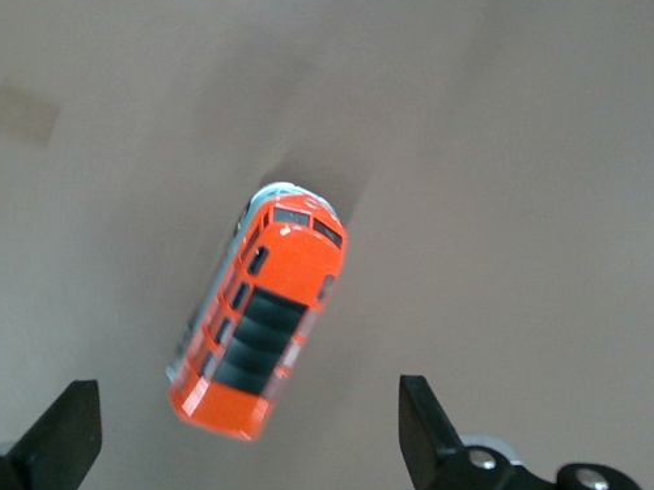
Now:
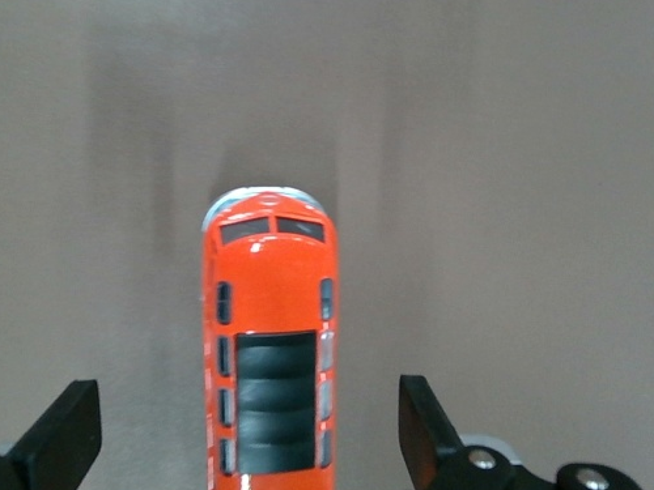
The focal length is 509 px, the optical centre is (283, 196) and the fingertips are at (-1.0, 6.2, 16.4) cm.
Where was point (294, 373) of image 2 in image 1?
[281, 328]
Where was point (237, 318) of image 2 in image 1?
[261, 275]
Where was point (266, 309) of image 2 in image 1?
[283, 278]
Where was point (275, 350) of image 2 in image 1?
[276, 307]
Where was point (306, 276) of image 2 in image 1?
[318, 267]
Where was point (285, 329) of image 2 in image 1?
[289, 297]
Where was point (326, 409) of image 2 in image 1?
[289, 362]
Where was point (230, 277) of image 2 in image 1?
[269, 246]
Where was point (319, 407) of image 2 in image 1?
[285, 358]
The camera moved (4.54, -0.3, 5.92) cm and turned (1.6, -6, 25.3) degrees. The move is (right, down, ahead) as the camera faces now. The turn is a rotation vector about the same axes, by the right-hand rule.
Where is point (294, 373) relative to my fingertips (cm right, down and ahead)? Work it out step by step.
In image 1: (281, 328)
Lens distortion: small
With the camera's turn undone = (281, 328) rotated by (-1.6, 6, -25.3) degrees = (394, 321)
Shift in x = 394 − 294 = 100 px
Pixels from centre = 394 − 283 = 111 px
Depth = (focal length × move right − pixels from centre × move ahead) ÷ shift = (509 × 4.54 − 111 × 5.92) ÷ 100 = (2310.86 − 657.12) ÷ 100 = 1653.74 ÷ 100 = 16.5 cm
Right of the camera = (x − centre x) × depth ÷ focal length = (294 − 283) × 16.5 ÷ 509 = 0.4 cm
Down from the camera = (y − centre y) × depth ÷ focal length = (373 − 196) × 16.5 ÷ 509 = 5.7 cm
Offset = (right, down, depth) − fingertips = (0.4, 5.7, 16.5) − (-1.0, 6.2, 16.4) = (1.4, -0.5, 0.1) cm
If I closed now, would that point be between the fingertips? yes
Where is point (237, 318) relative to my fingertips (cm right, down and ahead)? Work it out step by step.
In image 1: (261, 275)
Lens distortion: small
With the camera's turn undone = (261, 275) rotated by (-1.6, 6, -25.3) degrees = (352, 280)
Shift in x = 352 − 237 = 115 px
Pixels from centre = 352 − 283 = 69 px
Depth = (focal length × move right − pixels from centre × move ahead) ÷ shift = (509 × 4.54 − 69 × 5.92) ÷ 115 = (2310.86 − 408.48) ÷ 115 = 1902.38 ÷ 115 = 16.5 cm
Right of the camera = (x − centre x) × depth ÷ focal length = (237 − 283) × 16.5 ÷ 509 = -1.5 cm
Down from the camera = (y − centre y) × depth ÷ focal length = (318 − 196) × 16.5 ÷ 509 = 4.0 cm
Offset = (right, down, depth) − fingertips = (-1.5, 4.0, 16.5) − (-1.0, 6.2, 16.4) = (-0.5, -2.2, 0.1) cm
If I closed now, would that point be between the fingertips? no
